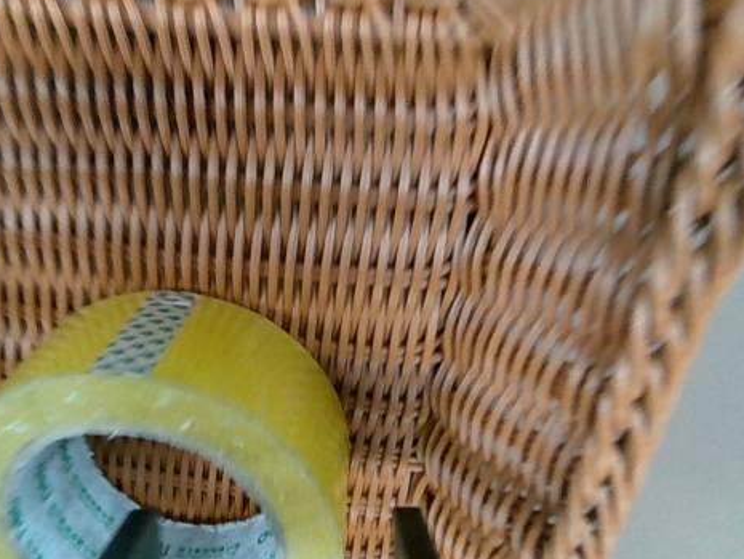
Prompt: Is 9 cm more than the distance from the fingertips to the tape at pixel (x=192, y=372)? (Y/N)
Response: Y

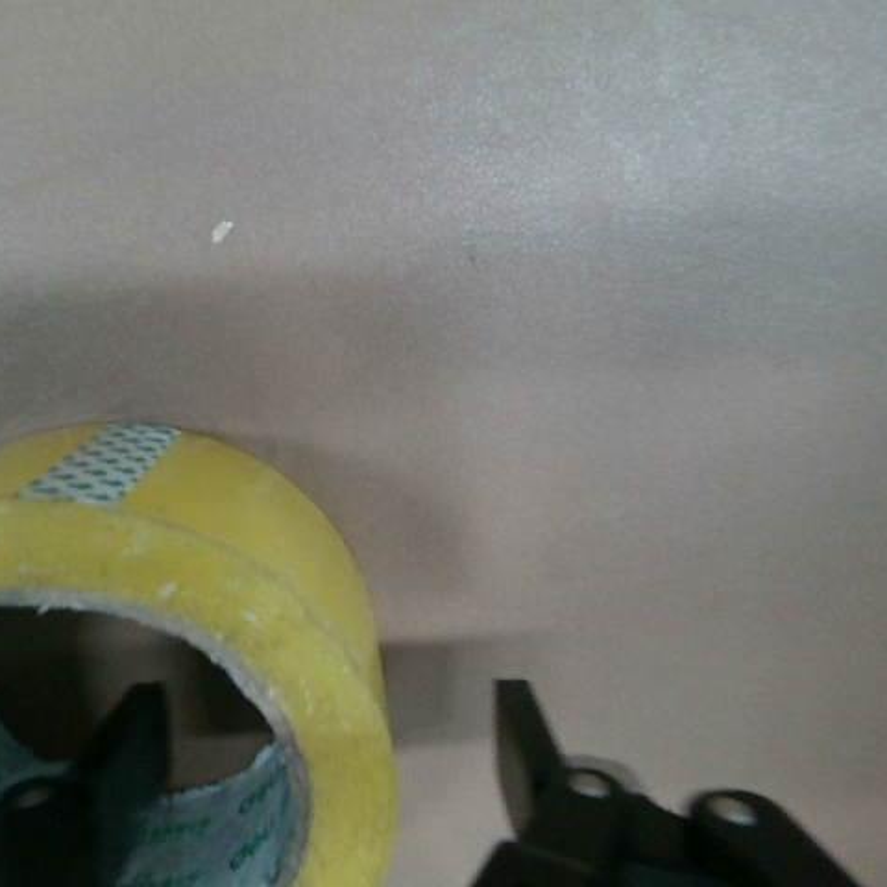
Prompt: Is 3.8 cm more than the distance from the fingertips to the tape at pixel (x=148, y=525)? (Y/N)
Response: N

